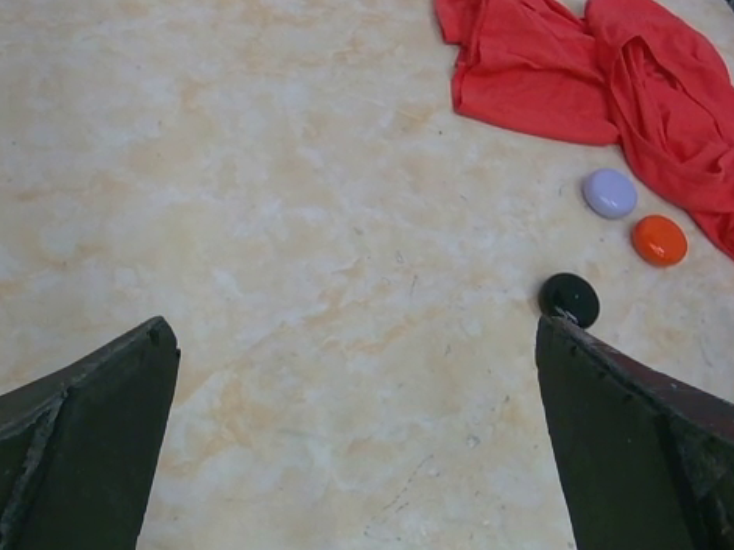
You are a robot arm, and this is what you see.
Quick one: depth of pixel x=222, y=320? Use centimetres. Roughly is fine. 41 cm
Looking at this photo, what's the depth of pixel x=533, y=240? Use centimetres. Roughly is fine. 52 cm
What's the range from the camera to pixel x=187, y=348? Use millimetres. 395 mm
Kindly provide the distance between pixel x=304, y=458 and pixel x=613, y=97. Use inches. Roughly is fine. 18 in
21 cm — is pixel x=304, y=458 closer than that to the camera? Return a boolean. false
